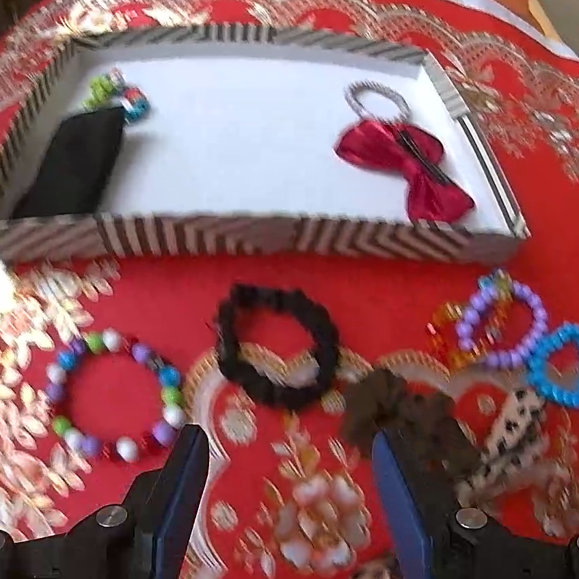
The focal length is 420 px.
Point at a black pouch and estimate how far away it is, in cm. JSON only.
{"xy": [75, 164], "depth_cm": 21.1}
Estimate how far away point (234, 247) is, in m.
0.224
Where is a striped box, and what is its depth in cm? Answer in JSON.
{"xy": [225, 236], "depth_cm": 21.5}
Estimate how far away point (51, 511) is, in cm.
16.8
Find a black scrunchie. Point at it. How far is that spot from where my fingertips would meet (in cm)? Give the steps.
Where the fingertips would meet: pixel (288, 449), depth ≈ 13.1 cm
Black scrunchie: pixel (273, 301), depth ≈ 21.7 cm
Ahead = object depth - fingertip depth = 21.7 - 13.1 = 8.6 cm
Right of the fingertips ≈ -0.7 cm
Down from the fingertips ≈ -5.4 cm
Straight-line distance = sqrt(ahead^2 + right^2 + down^2) = sqrt(8.6^2 + (-0.7)^2 + (-5.4)^2) = 10.2 cm
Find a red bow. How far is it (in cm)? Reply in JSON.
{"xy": [402, 158], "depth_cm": 26.8}
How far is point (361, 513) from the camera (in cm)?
19.0
